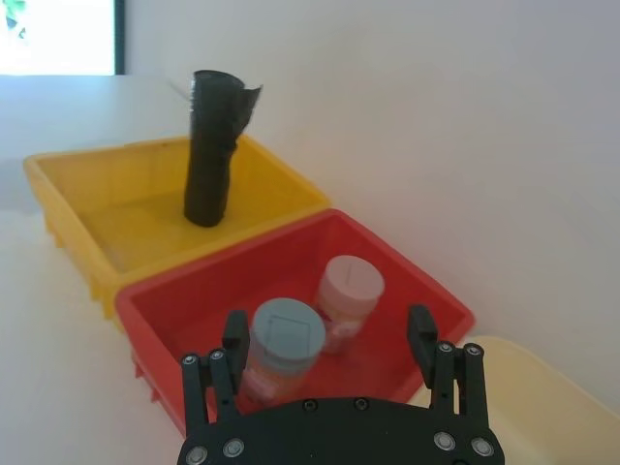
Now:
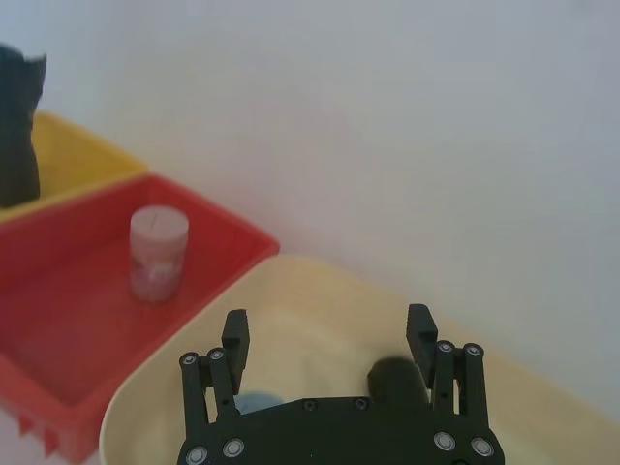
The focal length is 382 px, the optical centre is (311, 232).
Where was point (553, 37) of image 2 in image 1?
out of view
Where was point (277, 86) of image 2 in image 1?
[467, 173]
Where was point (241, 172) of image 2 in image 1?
[403, 249]
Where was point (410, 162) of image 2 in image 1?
out of view
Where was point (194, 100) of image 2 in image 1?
[367, 169]
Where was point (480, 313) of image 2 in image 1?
out of view
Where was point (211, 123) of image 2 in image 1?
[380, 194]
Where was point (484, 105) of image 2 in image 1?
out of view
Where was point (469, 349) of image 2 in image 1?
on the gripper
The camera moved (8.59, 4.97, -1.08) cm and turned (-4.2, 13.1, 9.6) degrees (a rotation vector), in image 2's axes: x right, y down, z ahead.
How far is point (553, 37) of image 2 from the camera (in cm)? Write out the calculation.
Same point in image 1: out of view, so can't triangulate
Depth ≈ 26.4 cm
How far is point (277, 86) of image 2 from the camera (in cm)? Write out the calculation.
Same point in image 1: (467, 173)
Lens distortion: small
Corrected for the turn = (467, 173) rotated by (4.2, -13.1, -9.6) degrees = (361, 131)
Shift in x = 361 − 277 = 84 px
Pixels from centre = 361 − 311 = 50 px
Depth = (focal length × move right − pixels from centre × move ahead) / shift = (382 × 8.59 − 50 × (-1.08)) / 84 = (3281.38 − (-54)) / 84 = 3335.38 / 84 = 39.7 cm
